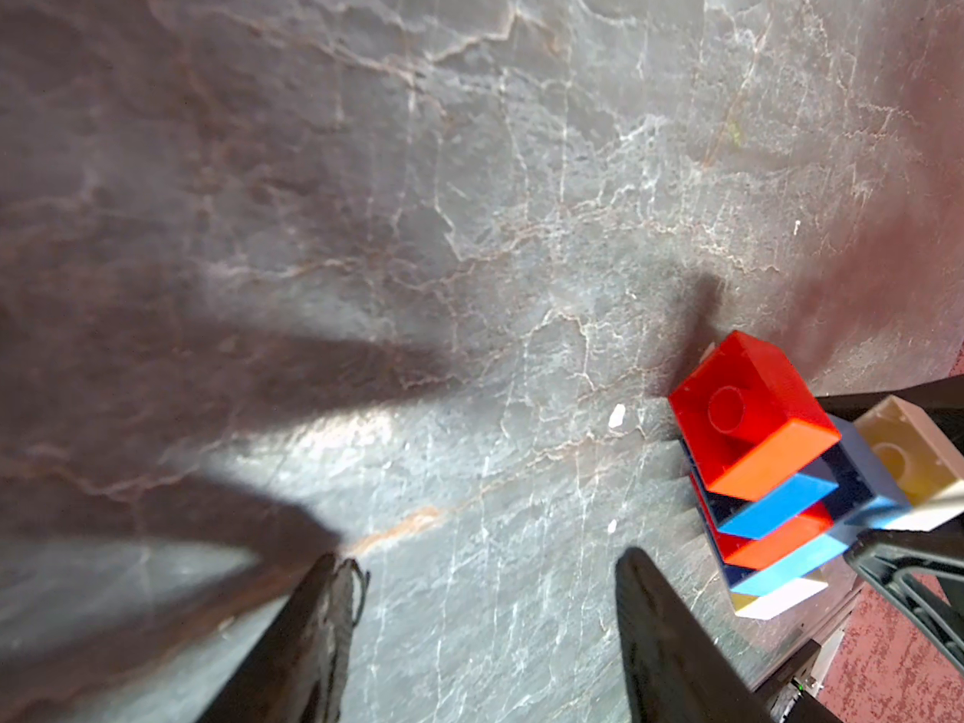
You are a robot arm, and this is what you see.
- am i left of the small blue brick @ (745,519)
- yes
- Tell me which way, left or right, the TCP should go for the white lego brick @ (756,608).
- I'm going with right.
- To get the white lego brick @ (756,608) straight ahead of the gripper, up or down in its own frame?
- It's down.
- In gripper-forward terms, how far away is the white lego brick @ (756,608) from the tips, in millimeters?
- 55 millimetres or so.
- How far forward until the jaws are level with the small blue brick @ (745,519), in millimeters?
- Around 47 millimetres to go.
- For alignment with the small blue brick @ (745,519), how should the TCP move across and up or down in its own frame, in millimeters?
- It's 79 millimetres to the right and 41 millimetres down.
